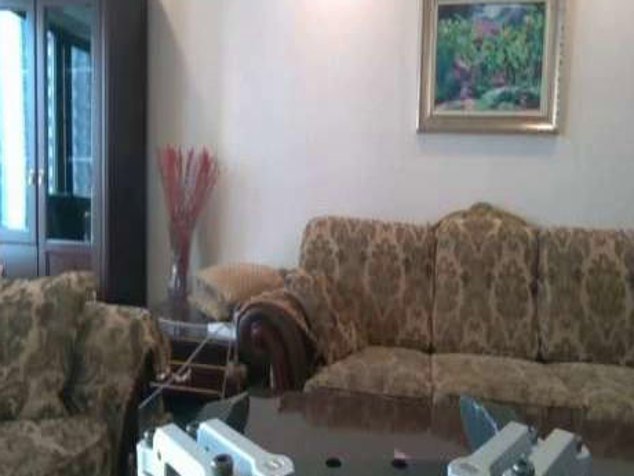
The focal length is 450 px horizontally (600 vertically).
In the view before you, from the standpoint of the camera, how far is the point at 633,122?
2.388 meters

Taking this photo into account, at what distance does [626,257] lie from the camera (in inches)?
83.10

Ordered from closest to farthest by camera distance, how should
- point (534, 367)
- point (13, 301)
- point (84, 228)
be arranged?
1. point (13, 301)
2. point (534, 367)
3. point (84, 228)

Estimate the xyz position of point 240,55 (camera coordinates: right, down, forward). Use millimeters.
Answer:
(-478, -862, 2875)

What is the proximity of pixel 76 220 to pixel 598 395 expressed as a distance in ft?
9.125

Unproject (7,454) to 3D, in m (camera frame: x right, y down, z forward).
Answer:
(-0.775, 0.408, 1.134)

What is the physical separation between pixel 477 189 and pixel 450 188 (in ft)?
0.513

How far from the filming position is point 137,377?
146.2cm

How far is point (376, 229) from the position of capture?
2422 millimetres

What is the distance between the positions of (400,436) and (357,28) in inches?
80.58

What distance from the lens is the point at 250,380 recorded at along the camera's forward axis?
1939mm

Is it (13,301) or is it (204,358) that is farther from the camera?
(204,358)

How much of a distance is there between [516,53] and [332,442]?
2.127 metres

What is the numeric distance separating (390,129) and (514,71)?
2.412ft

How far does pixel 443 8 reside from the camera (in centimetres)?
258.1

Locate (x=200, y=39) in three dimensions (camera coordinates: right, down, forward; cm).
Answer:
(-74.3, -95.6, 293.5)

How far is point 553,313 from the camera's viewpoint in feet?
7.056

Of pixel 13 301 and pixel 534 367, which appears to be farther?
pixel 534 367

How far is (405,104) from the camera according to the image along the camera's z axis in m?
2.654

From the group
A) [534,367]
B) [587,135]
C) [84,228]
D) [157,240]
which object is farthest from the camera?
[157,240]

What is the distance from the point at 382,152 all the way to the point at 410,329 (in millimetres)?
843

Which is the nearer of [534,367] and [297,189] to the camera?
[534,367]

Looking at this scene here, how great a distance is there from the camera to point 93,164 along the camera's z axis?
263.8cm
